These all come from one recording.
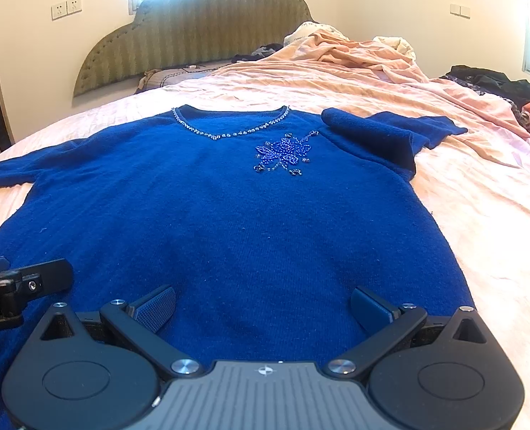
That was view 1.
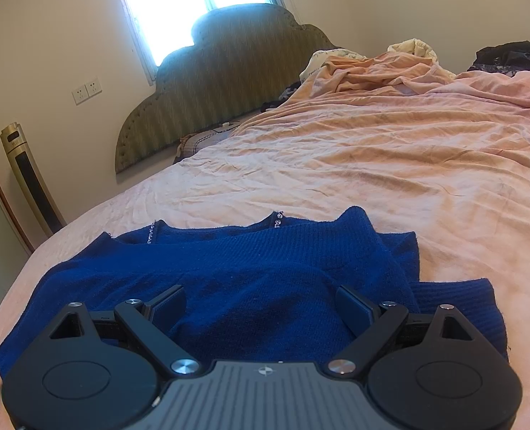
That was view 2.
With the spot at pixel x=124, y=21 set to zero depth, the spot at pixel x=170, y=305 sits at -1030 millimetres.
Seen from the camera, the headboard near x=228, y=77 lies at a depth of 1512 millimetres.
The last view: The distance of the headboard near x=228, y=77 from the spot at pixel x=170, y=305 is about 1685 millimetres.
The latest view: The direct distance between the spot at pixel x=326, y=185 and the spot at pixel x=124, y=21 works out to 1694 millimetres.
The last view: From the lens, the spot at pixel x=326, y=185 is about 302 millimetres away.
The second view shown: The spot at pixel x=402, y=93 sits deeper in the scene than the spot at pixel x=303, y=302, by 491 millimetres.
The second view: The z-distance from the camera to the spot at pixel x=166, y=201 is 449 millimetres.
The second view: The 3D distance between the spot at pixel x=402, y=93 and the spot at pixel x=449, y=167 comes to 508 millimetres.
